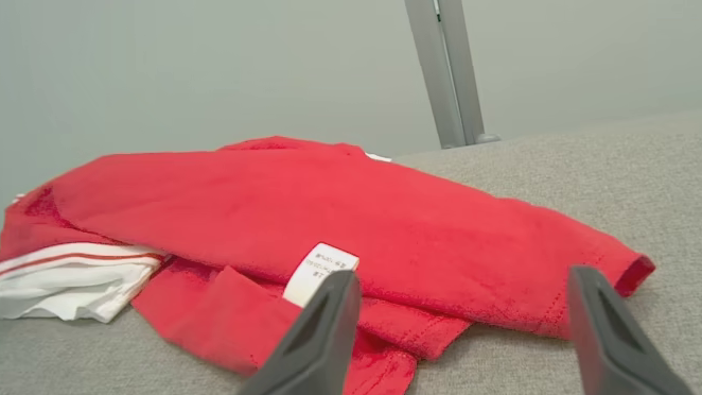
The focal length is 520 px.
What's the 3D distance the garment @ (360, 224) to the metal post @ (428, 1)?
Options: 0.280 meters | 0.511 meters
0.511 meters
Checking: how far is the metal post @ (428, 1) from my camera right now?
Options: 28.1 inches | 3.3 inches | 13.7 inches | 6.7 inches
28.1 inches
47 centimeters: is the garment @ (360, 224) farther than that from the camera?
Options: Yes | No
No
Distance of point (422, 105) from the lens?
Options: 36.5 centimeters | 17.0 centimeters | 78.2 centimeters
78.2 centimeters
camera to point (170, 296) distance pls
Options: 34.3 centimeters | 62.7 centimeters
34.3 centimeters
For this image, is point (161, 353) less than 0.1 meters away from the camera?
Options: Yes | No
No
